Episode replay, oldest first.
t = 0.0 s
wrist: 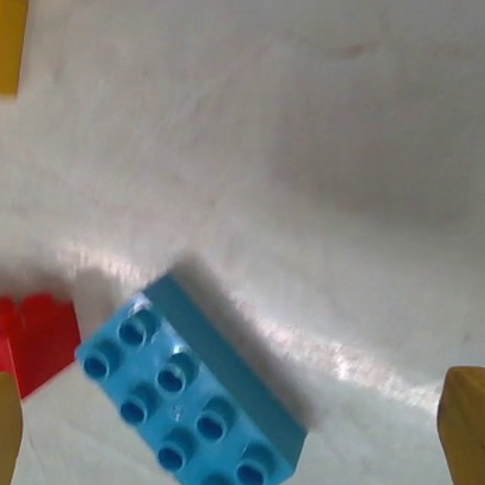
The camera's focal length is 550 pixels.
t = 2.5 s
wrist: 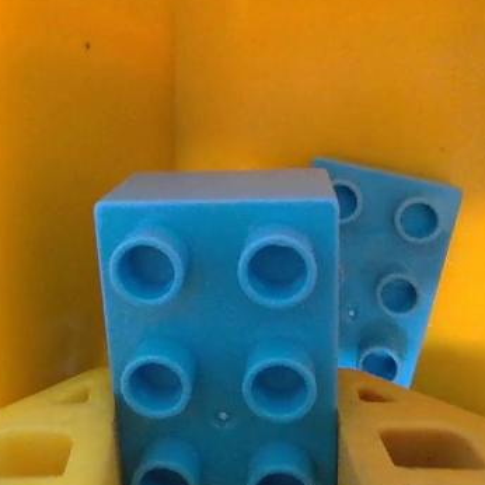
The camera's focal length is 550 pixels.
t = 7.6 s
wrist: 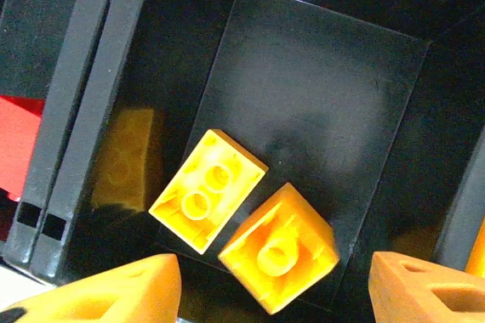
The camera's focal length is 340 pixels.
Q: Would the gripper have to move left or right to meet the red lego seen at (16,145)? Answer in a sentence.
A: To line up with the red lego seen at (16,145), the gripper must shift left.
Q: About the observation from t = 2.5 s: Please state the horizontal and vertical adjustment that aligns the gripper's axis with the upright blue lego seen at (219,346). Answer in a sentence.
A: The alignment correction needed for the upright blue lego seen at (219,346) in the gripper frame is 0.1 centimetres left and 2.4 centimetres up.
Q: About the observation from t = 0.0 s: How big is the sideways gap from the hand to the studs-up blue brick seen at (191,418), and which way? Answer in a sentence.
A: Laterally, the studs-up blue brick seen at (191,418) lies away from the gripper tips by 0.9 centimetres left.
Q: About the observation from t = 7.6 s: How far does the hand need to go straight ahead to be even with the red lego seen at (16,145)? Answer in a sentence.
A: Counting only the direction the gripper points, the red lego seen at (16,145) is ahead of the jaw tips by 6.5 centimetres.
